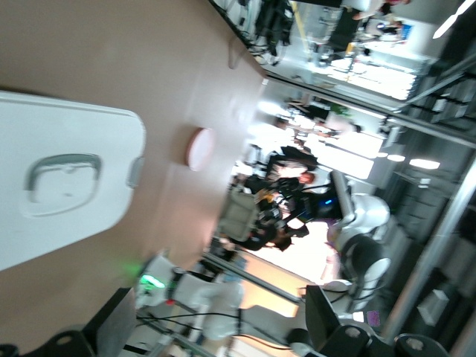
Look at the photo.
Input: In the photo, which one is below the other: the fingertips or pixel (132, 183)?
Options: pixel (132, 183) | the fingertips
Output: the fingertips
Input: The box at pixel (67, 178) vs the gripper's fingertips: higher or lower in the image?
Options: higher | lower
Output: higher
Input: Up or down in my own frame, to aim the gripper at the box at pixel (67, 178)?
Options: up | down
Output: up
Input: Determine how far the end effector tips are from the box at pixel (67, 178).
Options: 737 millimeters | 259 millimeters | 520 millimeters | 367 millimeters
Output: 367 millimeters
